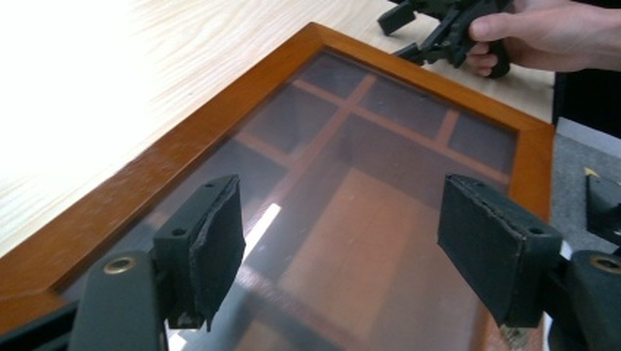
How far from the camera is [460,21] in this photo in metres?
0.285

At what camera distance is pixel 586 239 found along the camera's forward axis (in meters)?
1.104

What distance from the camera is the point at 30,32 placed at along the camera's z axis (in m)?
0.294

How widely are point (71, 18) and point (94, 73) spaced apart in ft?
0.322

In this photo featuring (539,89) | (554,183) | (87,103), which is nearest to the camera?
(87,103)

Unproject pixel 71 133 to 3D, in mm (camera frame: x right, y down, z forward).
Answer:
(-176, -31, 232)

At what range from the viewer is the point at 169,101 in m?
0.266

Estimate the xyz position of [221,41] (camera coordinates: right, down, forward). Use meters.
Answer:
(-0.093, -0.140, 0.330)

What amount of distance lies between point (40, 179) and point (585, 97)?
1672 millimetres

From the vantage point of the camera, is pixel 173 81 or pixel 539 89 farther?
pixel 539 89

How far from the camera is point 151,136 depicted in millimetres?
241

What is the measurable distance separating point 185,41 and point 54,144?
0.521ft

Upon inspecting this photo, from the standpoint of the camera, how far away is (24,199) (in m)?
0.197

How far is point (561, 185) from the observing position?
1.252m

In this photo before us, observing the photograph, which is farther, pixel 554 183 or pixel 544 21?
pixel 554 183

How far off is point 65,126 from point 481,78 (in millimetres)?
407

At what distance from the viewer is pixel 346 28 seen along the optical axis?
0.384 meters

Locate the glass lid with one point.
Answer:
(381, 198)
